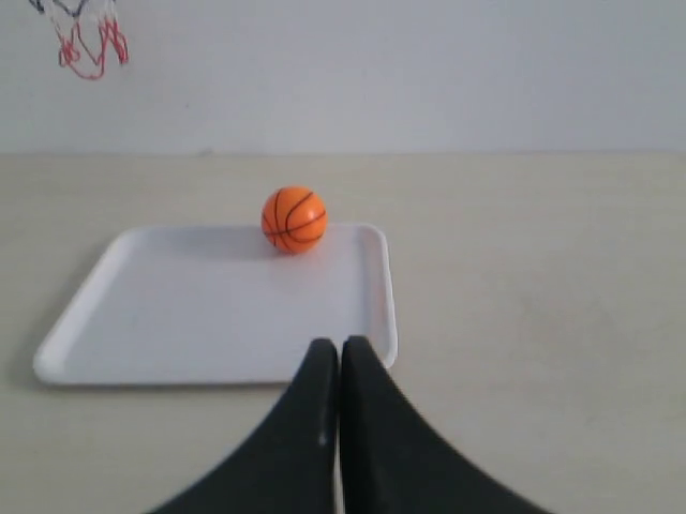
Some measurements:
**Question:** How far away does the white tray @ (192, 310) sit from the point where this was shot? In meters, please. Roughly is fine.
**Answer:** I'd say 0.43 m.

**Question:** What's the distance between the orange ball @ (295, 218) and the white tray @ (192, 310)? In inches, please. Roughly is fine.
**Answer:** Somewhere around 4 in.

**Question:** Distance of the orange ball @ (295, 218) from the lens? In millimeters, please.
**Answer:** 455 mm from the camera.

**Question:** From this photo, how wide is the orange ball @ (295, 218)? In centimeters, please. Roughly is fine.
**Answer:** Looks like 6 cm.

